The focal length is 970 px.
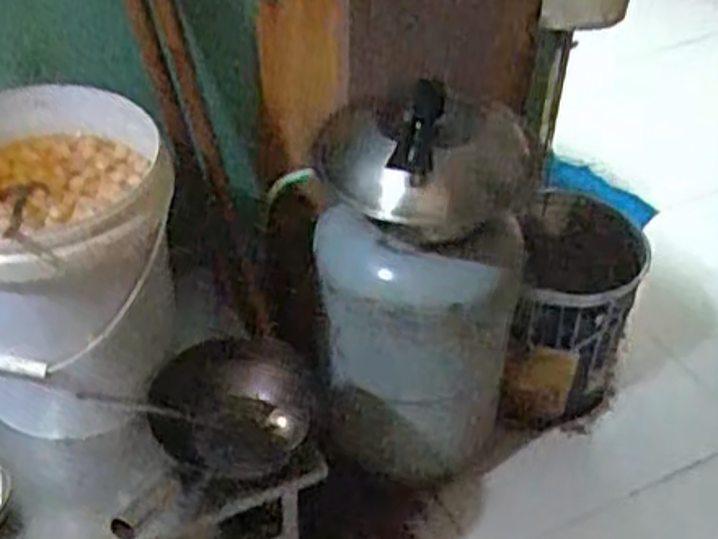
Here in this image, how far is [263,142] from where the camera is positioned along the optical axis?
4.563ft

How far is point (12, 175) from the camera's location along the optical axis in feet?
3.930

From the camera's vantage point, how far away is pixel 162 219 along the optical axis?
107.2 centimetres

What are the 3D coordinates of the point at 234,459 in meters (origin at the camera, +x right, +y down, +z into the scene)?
(-0.154, 0.235, 1.192)

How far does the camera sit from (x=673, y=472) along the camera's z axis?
178.7 cm

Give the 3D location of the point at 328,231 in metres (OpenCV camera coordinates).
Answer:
(-0.044, -0.055, 1.394)

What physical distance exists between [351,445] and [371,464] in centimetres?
4.7

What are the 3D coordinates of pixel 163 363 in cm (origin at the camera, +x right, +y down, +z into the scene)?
(-24.8, 11.9, 122.3)

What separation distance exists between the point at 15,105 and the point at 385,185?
1.625 feet

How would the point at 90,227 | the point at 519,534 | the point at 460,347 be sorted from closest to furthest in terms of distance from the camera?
the point at 90,227 < the point at 460,347 < the point at 519,534

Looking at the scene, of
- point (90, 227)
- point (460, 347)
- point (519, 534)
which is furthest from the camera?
point (519, 534)

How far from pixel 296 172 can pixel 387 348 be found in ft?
1.006

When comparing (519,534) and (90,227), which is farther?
(519,534)

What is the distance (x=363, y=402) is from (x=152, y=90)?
1.897 feet

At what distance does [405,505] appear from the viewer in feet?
5.241

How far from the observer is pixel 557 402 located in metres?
1.784

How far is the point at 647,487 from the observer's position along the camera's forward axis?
69.56 inches

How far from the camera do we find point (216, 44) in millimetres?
1293

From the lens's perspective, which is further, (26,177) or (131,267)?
(26,177)

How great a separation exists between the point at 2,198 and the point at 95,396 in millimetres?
265

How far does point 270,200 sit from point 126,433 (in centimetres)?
42.5

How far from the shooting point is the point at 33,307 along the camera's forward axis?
1.098 metres
